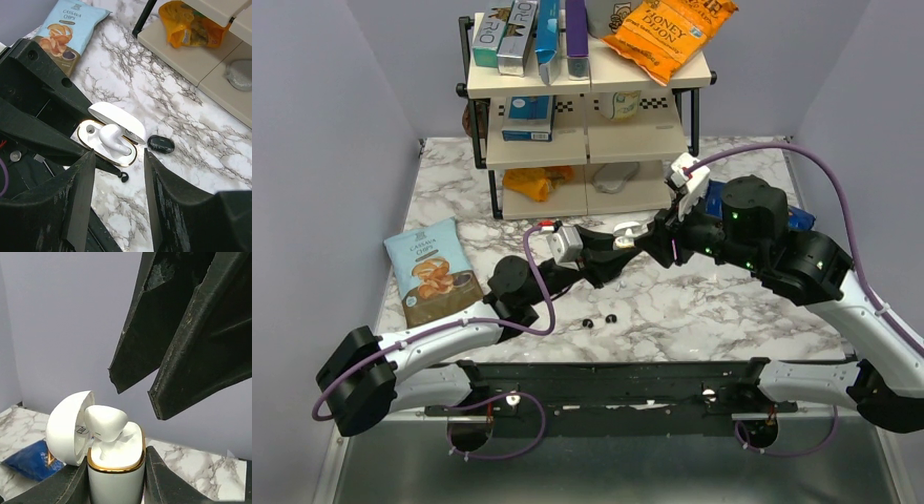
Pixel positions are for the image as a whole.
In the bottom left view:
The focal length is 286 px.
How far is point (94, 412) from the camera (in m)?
0.117
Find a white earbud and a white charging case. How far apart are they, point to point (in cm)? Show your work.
White earbud: pixel (106, 421), depth ≈ 11.4 cm
White charging case: pixel (116, 483), depth ≈ 10.2 cm
Gap across the image ≈ 2.2 cm
Depth gap = 11.4 - 10.2 = 1.2 cm
Straight-line distance = sqrt(gap across the image^2 + depth gap^2) = sqrt(2.2^2 + 1.2^2) = 2.5 cm
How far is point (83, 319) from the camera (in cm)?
73.8
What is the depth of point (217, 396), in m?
0.697
